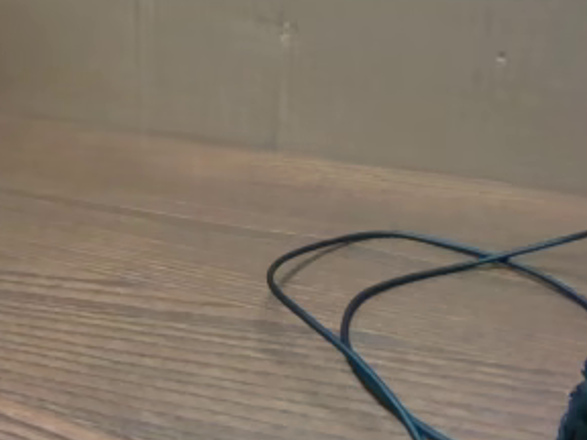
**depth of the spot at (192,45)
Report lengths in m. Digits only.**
0.640

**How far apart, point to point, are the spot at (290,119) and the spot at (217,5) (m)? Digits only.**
0.131

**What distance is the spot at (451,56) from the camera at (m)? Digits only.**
0.590

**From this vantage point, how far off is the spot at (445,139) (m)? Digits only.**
0.625

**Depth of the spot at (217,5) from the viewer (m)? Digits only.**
0.616

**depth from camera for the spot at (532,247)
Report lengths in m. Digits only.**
0.521

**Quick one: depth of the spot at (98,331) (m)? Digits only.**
0.401

